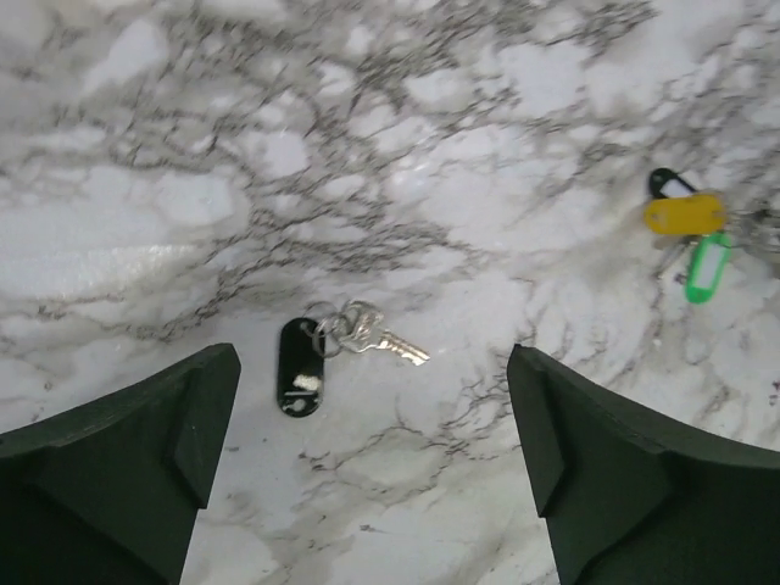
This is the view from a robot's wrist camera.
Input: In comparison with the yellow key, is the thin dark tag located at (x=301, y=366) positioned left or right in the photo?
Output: left
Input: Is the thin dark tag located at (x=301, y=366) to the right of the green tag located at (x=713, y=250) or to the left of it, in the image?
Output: left
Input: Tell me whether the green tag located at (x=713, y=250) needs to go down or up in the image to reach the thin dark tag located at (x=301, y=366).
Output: down
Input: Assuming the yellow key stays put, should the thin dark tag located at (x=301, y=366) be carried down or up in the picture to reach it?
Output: up
